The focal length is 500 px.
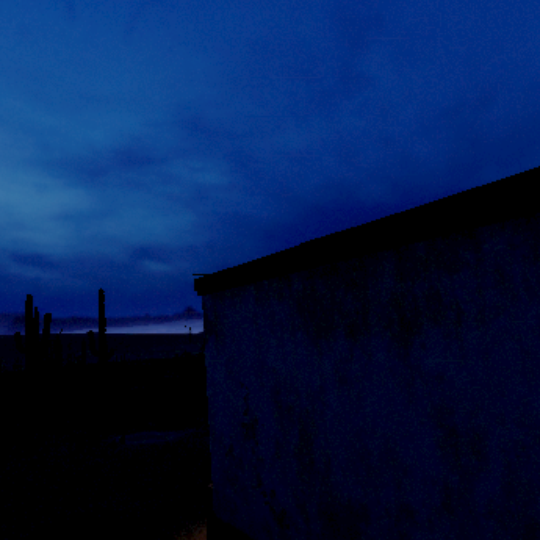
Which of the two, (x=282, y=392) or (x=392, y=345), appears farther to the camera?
(x=282, y=392)

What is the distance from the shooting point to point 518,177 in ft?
9.98

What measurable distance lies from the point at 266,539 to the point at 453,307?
405 centimetres

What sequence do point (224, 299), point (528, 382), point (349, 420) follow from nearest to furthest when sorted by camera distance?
point (528, 382) → point (349, 420) → point (224, 299)

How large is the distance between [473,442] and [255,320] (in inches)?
130

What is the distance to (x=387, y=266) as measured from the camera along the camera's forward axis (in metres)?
4.22

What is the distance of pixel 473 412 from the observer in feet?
11.3

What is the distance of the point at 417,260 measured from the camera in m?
3.92

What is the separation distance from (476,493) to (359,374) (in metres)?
1.42

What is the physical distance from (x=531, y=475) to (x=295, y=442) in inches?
112

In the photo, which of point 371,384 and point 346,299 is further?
point 346,299

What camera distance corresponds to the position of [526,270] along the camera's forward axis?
3086 millimetres

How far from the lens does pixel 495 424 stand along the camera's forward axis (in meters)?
3.29

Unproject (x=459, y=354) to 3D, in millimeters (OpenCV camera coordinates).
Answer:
(1410, 624, 3556)

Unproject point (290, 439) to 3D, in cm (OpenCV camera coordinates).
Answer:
(27, 188, 557)

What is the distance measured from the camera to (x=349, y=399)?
183 inches

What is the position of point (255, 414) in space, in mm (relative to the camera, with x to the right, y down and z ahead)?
(-127, 1792, 6267)

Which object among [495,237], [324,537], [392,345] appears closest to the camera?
[495,237]

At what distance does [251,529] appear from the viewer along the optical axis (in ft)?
20.9

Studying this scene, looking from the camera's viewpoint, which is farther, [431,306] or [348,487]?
[348,487]

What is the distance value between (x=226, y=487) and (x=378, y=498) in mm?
3246

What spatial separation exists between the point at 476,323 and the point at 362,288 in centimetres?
126

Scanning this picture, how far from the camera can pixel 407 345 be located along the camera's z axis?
4007mm
